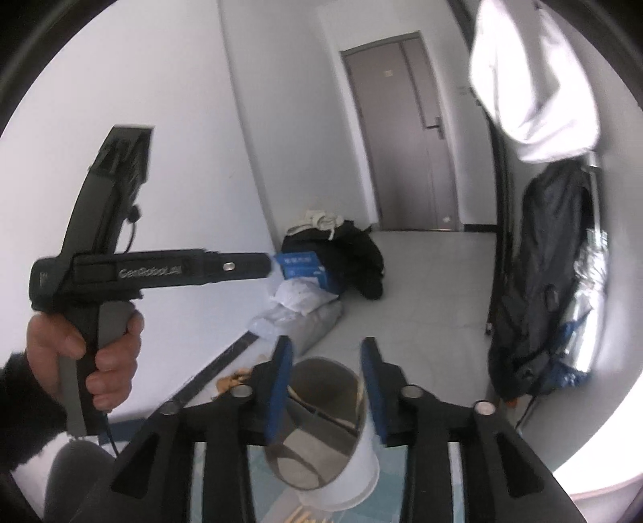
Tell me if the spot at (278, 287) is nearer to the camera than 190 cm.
yep
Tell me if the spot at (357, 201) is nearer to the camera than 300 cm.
yep
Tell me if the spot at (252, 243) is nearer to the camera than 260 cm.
yep
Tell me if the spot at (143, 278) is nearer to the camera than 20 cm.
yep
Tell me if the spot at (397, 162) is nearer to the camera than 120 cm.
nope
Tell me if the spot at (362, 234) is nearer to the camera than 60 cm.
nope
